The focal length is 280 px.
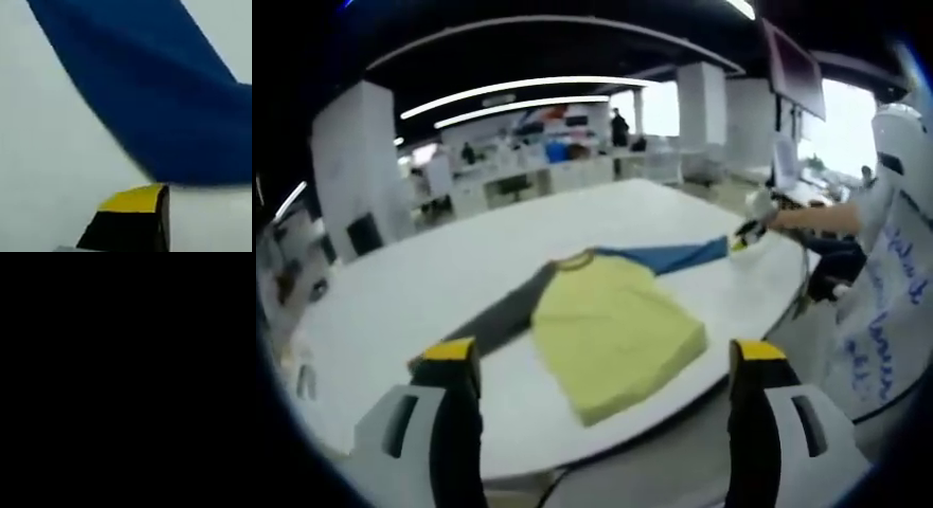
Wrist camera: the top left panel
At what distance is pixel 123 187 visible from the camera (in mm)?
156

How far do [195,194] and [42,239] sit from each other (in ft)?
0.305

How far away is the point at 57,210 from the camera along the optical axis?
0.502 feet

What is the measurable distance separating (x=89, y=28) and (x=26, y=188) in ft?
0.414

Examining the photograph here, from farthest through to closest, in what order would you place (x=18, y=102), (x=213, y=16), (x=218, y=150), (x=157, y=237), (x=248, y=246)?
(x=213, y=16), (x=18, y=102), (x=218, y=150), (x=248, y=246), (x=157, y=237)

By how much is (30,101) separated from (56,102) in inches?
0.81

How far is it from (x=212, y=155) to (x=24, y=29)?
0.594 ft

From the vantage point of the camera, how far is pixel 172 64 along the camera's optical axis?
0.600 feet

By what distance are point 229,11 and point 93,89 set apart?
0.436ft

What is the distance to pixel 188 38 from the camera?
0.196m

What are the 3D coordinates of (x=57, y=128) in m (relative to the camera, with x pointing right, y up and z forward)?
(-0.044, -0.003, 0.176)

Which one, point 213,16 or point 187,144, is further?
point 213,16

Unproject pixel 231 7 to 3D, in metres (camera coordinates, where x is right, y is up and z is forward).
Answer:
(0.089, 0.104, 0.211)

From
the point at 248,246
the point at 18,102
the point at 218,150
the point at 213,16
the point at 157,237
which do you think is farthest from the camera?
the point at 213,16

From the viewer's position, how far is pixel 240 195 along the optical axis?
0.144 meters

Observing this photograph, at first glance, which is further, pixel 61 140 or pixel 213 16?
pixel 213 16

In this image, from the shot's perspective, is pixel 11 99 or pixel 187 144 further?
pixel 11 99

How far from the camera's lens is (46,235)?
0.484ft

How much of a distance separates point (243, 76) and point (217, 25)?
5.4cm

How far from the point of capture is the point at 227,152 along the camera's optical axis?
0.498 feet

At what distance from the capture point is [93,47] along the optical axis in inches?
7.84

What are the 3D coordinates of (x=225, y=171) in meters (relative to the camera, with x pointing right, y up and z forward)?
(0.054, -0.027, 0.148)

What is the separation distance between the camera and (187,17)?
0.674ft
